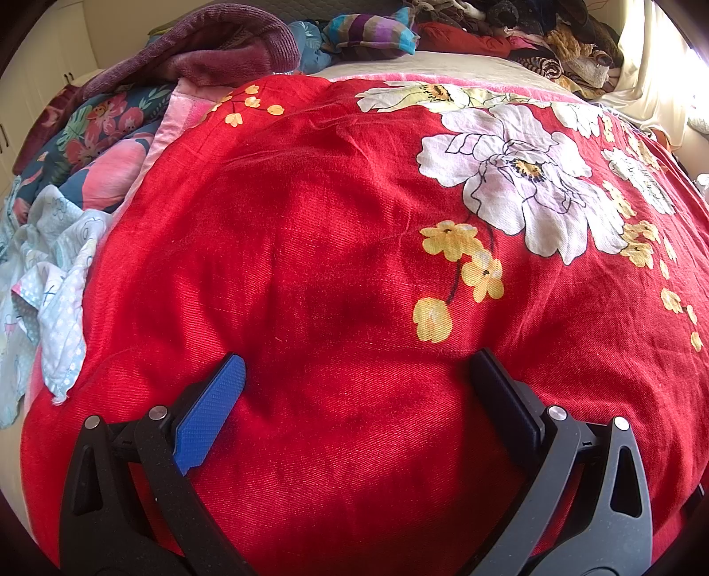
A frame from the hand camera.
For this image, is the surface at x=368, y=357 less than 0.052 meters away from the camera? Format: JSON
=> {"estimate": false}
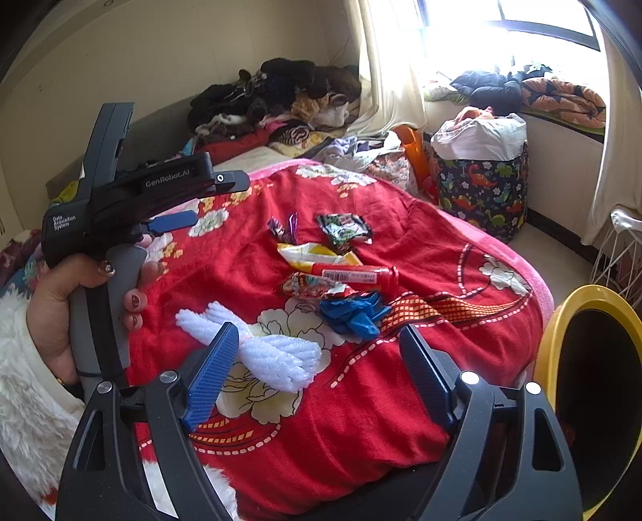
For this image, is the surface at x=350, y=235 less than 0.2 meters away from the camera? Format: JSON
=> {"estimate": false}
